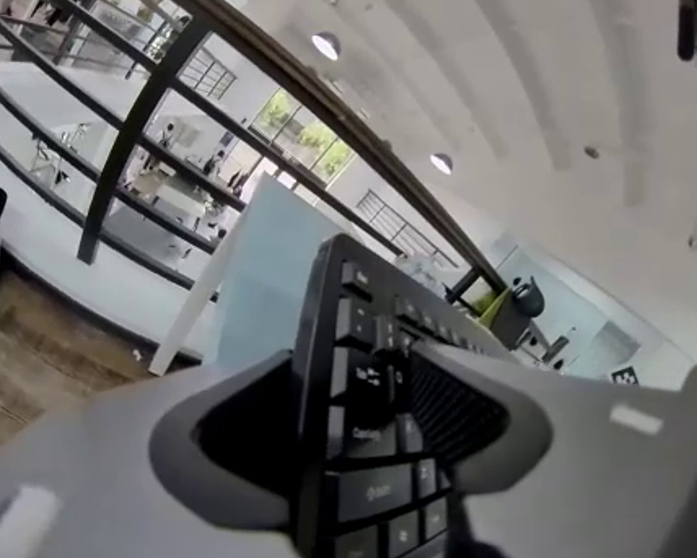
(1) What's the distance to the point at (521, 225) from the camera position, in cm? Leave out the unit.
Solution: 398.8
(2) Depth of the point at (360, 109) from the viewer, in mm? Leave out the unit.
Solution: 5528
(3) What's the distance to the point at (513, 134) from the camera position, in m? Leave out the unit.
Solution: 3.371
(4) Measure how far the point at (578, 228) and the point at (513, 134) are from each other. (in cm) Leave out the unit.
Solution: 204.2
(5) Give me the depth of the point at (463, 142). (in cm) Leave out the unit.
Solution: 464.7
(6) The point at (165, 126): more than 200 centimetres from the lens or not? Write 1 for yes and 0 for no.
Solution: 1
